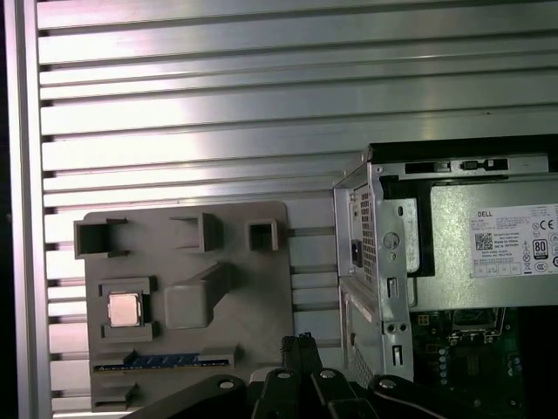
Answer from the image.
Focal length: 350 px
From where the picture was taken, the cpu located at (124, 309) is about 35.2cm away.
Edge to edge, the cpu located at (124, 309) spans 3.4cm.
The camera is separated from the blue memory stick located at (175, 359) by 35.0cm.
The estimated distance from the cpu located at (124, 309) to the blue memory stick located at (175, 359) is 7.3cm.
